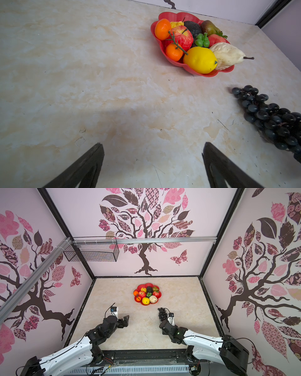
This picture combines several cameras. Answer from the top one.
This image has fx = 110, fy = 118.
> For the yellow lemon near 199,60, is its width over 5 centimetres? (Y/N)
Y
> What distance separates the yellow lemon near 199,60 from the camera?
approx. 23.7 centimetres
